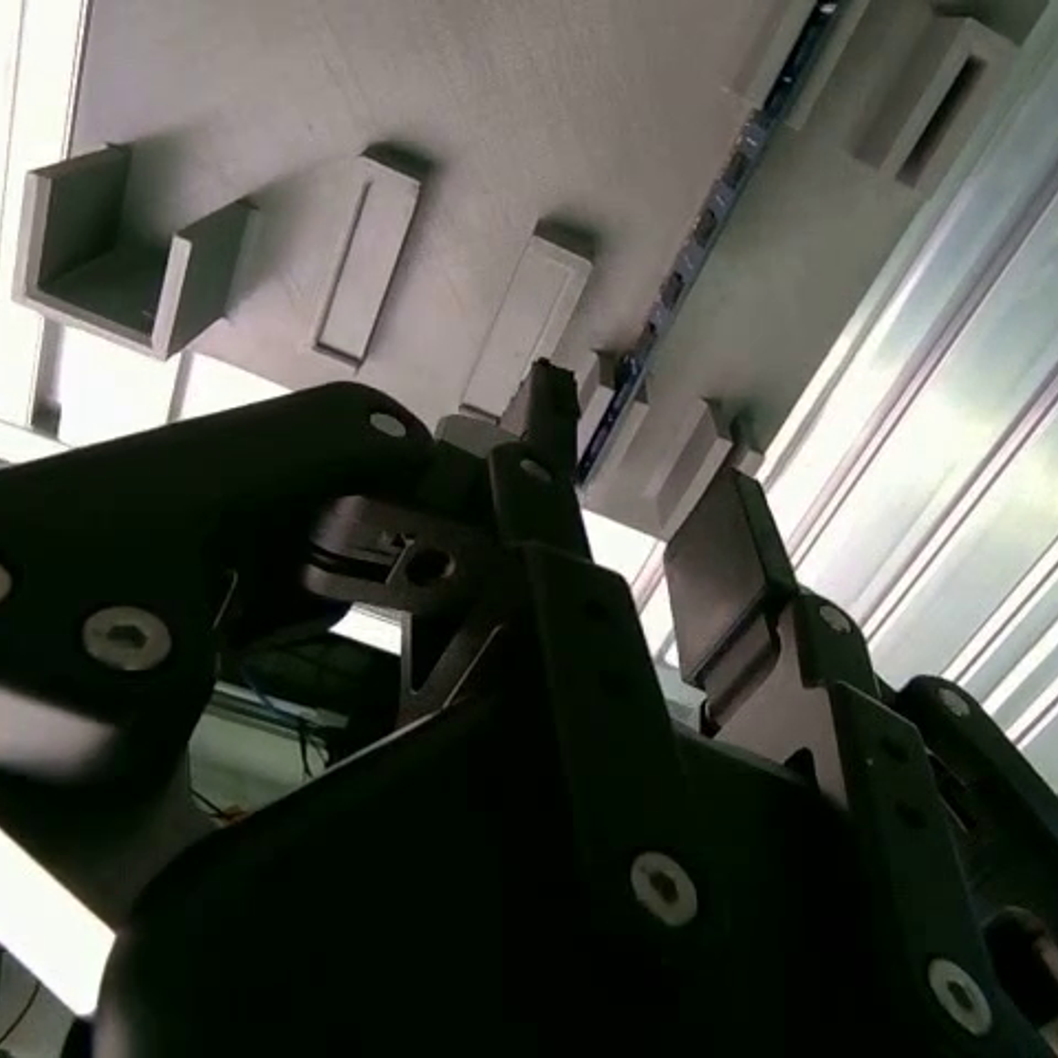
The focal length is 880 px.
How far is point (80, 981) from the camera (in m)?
0.06
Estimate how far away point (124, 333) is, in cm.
21.2
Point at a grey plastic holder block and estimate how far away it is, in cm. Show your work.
Pixel: (384, 203)
Edge pixels: (340, 359), (390, 169)
Size in the image = sqrt((390 - 340)**2 + (359 - 169)**2) = 196 px
Actual size ~ 5.3 cm
Depth = focal length * actual size / size in the image = 880 * 5.3 / 196 = 23.8 cm
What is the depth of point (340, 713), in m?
1.15
